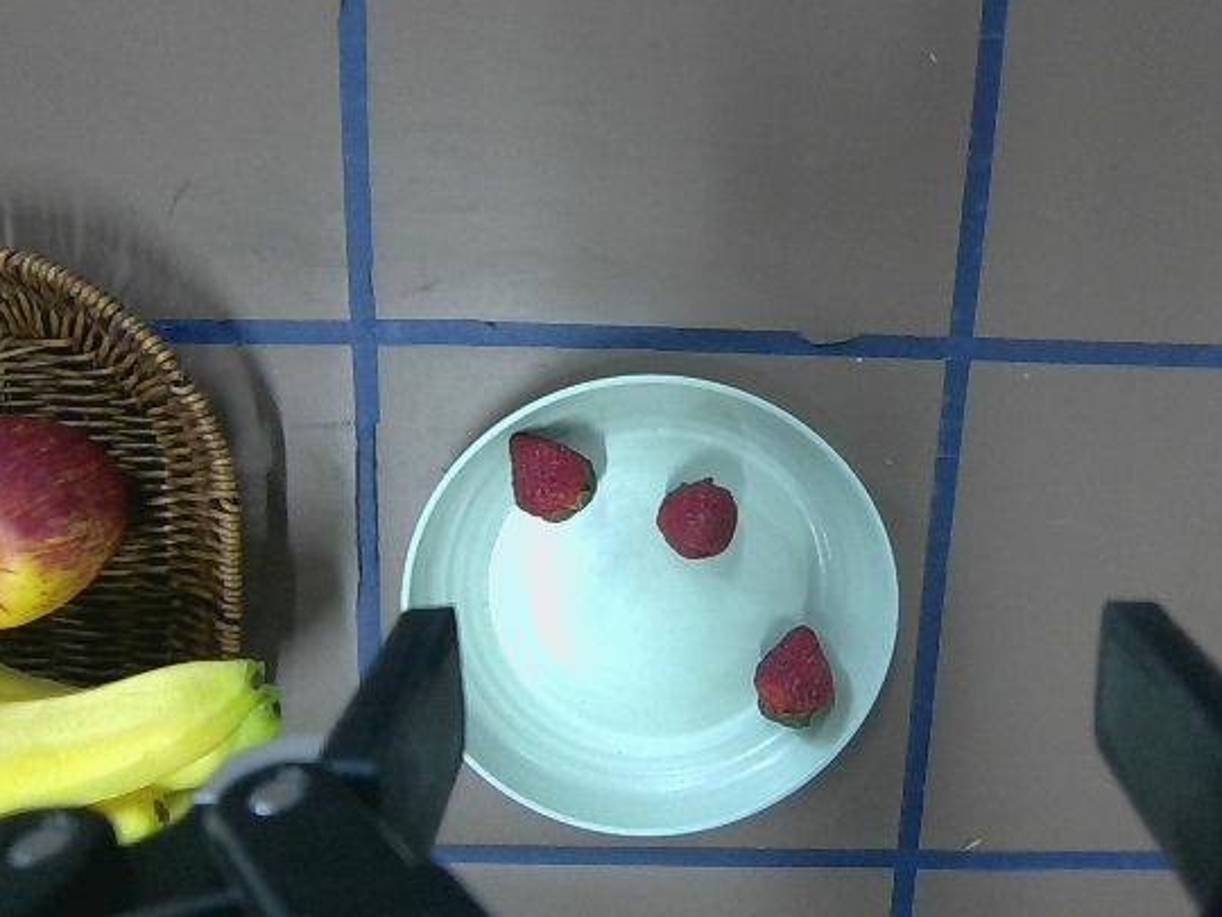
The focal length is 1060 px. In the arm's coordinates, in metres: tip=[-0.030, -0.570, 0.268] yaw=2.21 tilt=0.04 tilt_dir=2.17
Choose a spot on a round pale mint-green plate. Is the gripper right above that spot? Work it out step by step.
Round pale mint-green plate: pixel (609, 650)
Where the gripper would land: (716, 328)
Gap right in the picture: about -0.046 m
Gap up in the picture: about -0.135 m
Picture right, in the arm's axes = (cos(yaw), sin(yaw)) = (cos(2.21), sin(2.21)) = (-0.597, 0.803)
Picture up, in the arm's axes = (-sin(yaw), cos(yaw)) = (-0.803, -0.597)
Move = gap right * picture right + gap up * picture up = -0.046 * (-0.597, 0.803) + (-0.135) * (-0.803, -0.597) = (0.136, 0.044) m
Goal = tip + move = (-0.030, -0.570) + (0.136, 0.044) = (0.106, -0.526) m
Length of the move = sqrt(0.136^2 + 0.044^2) = 0.143 m
Lined up (within 0.02 m)? 0.143 >= 0.02, so no
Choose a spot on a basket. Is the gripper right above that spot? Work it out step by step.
Basket: pixel (53, 349)
Where the gripper would land: (716, 328)
Gap right in the picture: about -0.258 m
Gap up in the picture: about -0.002 m
Picture right, in the arm's axes = (cos(yaw), sin(yaw)) = (cos(2.21), sin(2.21)) = (-0.597, 0.803)
Picture up, in the arm's axes = (-sin(yaw), cos(yaw)) = (-0.803, -0.597)
Move = gap right * picture right + gap up * picture up = -0.258 * (-0.597, 0.803) + (-0.002) * (-0.803, -0.597) = (0.156, -0.206) m
Goal = tip + move = (-0.030, -0.570) + (0.156, -0.206) = (0.126, -0.776) m
Length of the move = sqrt(0.156^2 + (-0.206)^2) = 0.258 m
Lined up (within 0.02 m)? 0.258 >= 0.02, so no
